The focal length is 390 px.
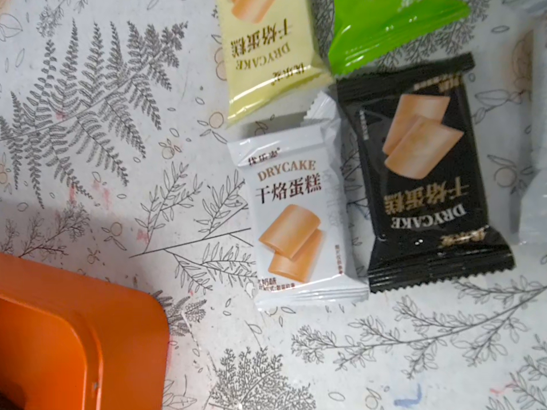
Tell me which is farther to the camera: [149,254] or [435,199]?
[149,254]

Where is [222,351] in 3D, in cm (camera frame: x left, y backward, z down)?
(2.8, -20.4, 7.6)

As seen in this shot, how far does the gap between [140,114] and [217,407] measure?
16.3 centimetres

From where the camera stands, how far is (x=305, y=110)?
7.68 inches

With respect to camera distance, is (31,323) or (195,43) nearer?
(195,43)

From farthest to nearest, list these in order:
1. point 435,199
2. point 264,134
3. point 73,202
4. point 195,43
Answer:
point 73,202, point 195,43, point 264,134, point 435,199

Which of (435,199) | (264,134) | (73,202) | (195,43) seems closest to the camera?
(435,199)

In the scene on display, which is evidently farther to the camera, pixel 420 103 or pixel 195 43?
pixel 195 43

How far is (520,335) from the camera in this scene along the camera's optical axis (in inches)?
6.26

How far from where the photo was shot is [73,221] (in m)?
0.243

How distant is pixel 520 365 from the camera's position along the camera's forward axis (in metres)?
0.158

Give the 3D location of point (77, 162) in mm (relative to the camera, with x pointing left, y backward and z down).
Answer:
(124, -244, -24)

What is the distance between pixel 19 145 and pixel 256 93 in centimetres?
18.0

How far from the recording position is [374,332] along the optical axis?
0.178 m

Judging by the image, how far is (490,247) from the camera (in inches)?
6.07

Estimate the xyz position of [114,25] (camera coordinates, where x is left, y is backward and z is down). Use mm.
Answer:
(94, -237, -97)

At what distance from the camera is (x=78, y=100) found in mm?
245

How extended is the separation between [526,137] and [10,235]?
307 millimetres

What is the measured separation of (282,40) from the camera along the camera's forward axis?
18.5cm

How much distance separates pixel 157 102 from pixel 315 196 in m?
0.110

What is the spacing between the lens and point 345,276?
0.558 feet

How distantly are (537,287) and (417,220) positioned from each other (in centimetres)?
5.5

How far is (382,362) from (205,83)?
16.0 cm
